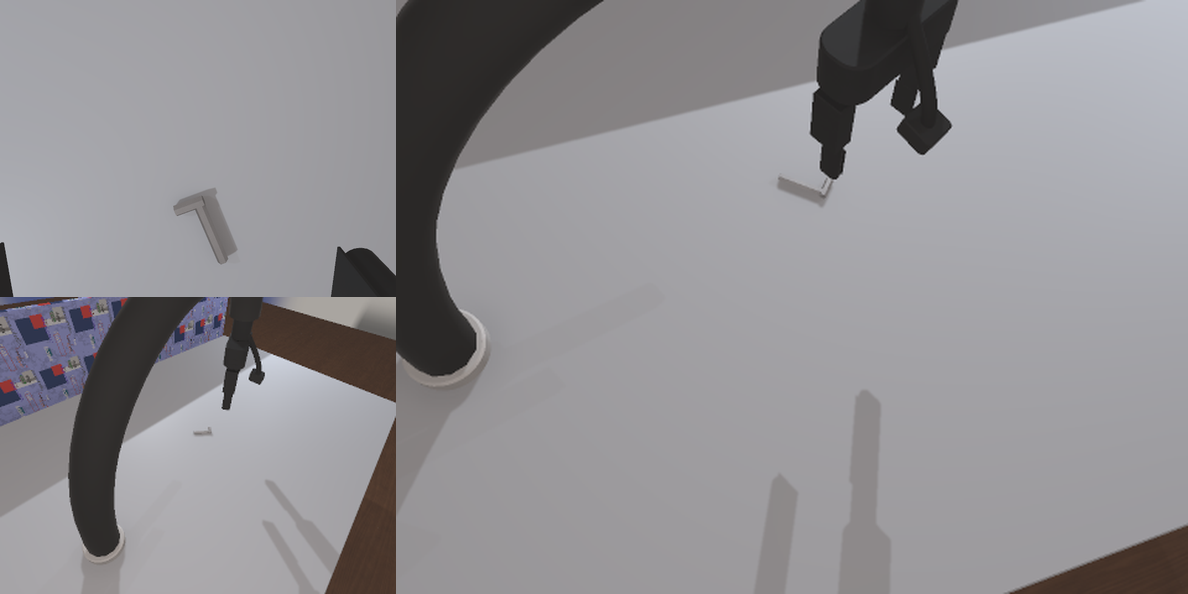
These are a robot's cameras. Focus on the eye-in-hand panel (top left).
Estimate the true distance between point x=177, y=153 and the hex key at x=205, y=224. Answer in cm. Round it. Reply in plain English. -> The actual distance between point x=177, y=153 and the hex key at x=205, y=224 is close to 6 centimeters.
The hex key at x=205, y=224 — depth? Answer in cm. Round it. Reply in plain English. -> The hex key at x=205, y=224 is at a depth of 24 centimeters.
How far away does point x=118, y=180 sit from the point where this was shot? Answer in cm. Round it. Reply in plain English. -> Point x=118, y=180 is at a depth of 25 centimeters.
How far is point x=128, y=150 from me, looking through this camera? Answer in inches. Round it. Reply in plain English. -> The camera sees point x=128, y=150 at a depth of 9 inches.
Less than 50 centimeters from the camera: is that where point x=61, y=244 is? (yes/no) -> yes
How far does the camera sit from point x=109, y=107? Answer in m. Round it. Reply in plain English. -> Along the camera's viewing axis, point x=109, y=107 is 0.23 meters out.
